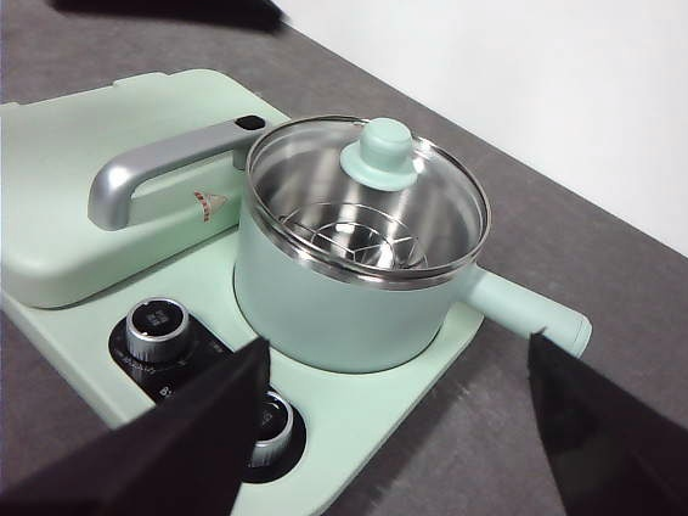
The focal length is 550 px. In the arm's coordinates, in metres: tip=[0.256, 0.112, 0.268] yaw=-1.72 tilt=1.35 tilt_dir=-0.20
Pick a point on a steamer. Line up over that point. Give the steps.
Steamer: pixel (356, 290)
Where the gripper would land: below the picture
Offset right in the picture: about 0.002 m
Offset up in the picture: about 0.138 m
Picture right, in the arm's axes = (cos(yaw), sin(yaw)) = (cos(-1.72), sin(-1.72)) = (-0.149, -0.989)
Picture up, in the arm's axes = (-sin(yaw), cos(yaw)) = (0.989, -0.149)
Move = offset right * picture right + offset up * picture up = 0.002 * (-0.149, -0.989) + 0.138 * (0.989, -0.149) = (0.136, -0.023) m
Goal = tip + move = (0.256, 0.112) + (0.136, -0.023) = (0.392, 0.089) m
Length of the move = sqrt(0.136^2 + (-0.023)^2) = 0.138 m
Already lined up (within 0.02 m)? 0.138 >= 0.02, so no
